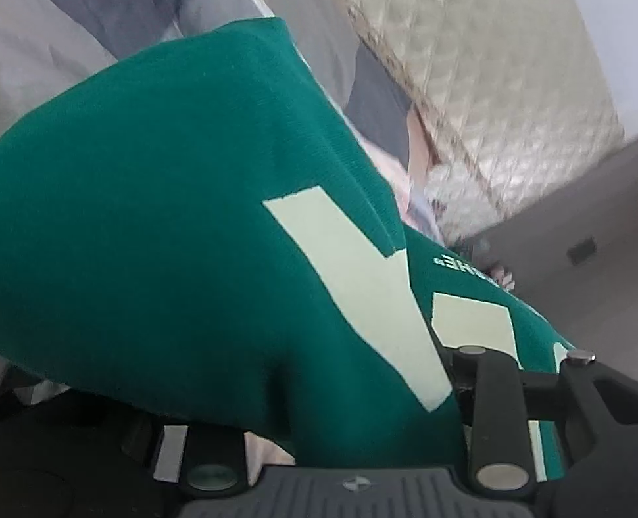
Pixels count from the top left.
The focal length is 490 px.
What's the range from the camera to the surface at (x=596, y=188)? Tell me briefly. 1042 mm or so.
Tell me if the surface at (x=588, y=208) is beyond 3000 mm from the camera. No
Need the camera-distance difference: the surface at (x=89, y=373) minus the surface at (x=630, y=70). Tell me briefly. Estimated -789 mm.
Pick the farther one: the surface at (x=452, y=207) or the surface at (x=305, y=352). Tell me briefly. The surface at (x=452, y=207) sits farther back.
